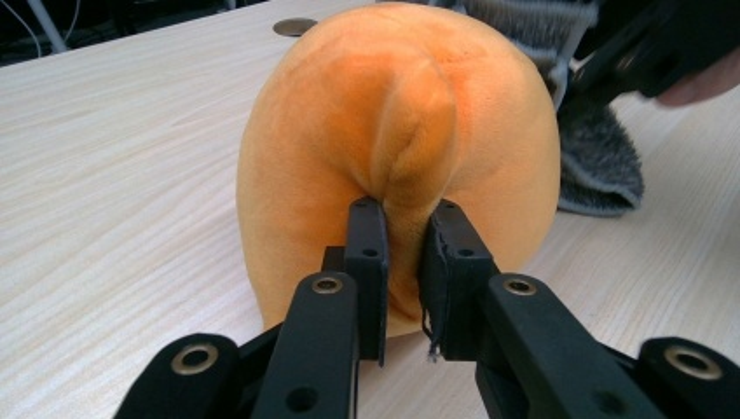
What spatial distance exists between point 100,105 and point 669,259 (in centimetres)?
38.5

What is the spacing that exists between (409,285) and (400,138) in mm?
39

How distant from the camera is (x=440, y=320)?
8.1 cm

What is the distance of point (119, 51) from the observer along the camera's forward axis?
34.3 cm

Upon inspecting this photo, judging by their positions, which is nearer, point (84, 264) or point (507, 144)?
point (507, 144)

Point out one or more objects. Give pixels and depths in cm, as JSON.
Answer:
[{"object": "orange plush", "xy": [397, 149], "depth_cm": 8.8}]

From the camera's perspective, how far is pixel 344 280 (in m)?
0.072

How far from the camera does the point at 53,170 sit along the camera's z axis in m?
0.230

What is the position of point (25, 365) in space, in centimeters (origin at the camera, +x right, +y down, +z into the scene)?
(-13.8, 6.2, 15.1)

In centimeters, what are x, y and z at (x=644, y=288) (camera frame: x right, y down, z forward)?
(13.7, 3.9, 18.7)

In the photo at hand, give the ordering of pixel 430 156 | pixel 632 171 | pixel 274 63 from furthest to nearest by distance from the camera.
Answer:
pixel 274 63
pixel 632 171
pixel 430 156

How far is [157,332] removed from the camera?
0.532 feet

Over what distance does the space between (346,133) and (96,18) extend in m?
2.211

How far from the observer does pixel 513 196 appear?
0.383ft

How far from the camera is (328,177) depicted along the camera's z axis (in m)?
0.100

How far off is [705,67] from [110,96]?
358mm

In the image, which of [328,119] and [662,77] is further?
[662,77]

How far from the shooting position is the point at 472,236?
0.084 metres
